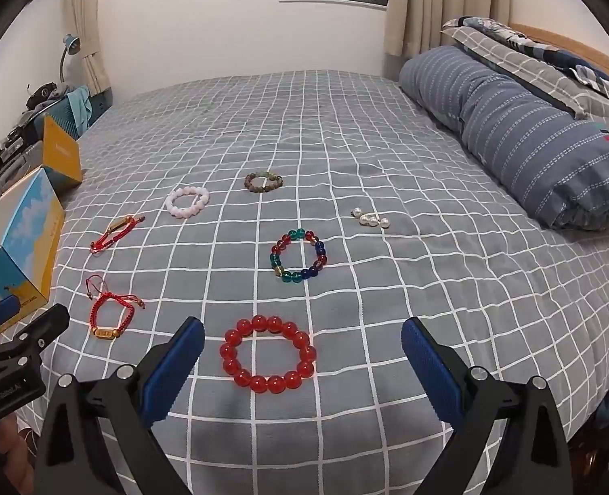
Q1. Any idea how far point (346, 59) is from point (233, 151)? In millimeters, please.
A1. 866 millimeters

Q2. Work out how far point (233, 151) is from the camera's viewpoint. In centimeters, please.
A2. 45.8 centimeters

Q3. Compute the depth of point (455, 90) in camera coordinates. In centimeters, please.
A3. 47.9 centimeters

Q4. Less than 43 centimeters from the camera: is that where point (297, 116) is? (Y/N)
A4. N

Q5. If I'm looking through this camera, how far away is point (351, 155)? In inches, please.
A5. 17.5 inches

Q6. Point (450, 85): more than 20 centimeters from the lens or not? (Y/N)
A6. Y

